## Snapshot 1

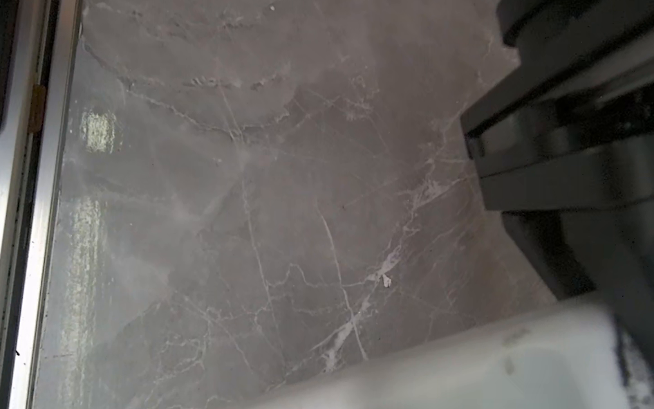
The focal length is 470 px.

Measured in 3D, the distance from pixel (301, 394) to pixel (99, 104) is 232 mm.
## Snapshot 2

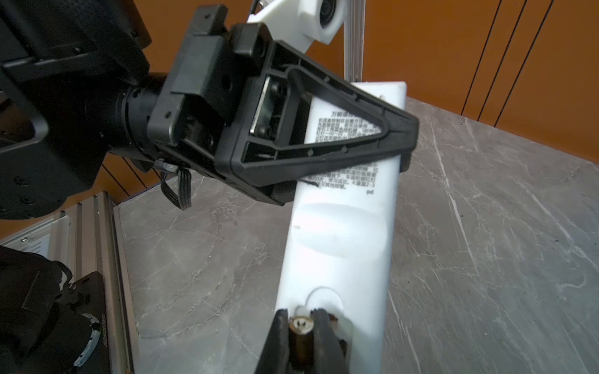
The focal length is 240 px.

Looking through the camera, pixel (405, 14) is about 556 mm away.
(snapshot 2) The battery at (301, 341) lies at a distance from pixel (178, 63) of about 111 mm.
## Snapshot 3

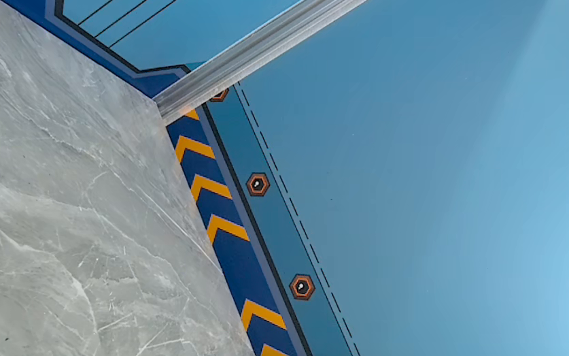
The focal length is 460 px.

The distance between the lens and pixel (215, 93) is 902 mm.
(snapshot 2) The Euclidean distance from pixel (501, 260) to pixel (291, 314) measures 333 mm.
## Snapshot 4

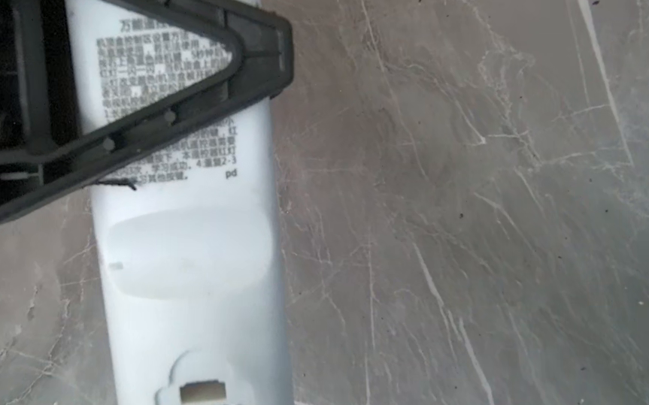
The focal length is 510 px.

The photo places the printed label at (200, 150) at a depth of 122 mm.
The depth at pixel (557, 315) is 275 mm.
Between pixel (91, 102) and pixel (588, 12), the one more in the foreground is pixel (91, 102).
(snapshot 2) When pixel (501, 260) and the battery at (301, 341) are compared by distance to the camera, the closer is the battery at (301, 341).
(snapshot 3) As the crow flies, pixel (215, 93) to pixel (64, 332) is 595 mm.
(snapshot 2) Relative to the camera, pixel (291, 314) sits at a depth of 102 mm.
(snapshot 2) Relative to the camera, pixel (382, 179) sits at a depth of 105 mm.
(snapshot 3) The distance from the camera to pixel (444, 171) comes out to 786 mm.
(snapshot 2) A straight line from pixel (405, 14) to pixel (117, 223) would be 753 mm long.
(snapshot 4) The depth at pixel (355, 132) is 303 mm.
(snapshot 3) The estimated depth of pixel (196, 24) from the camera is 778 mm.
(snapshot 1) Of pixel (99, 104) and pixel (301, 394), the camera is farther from pixel (99, 104).
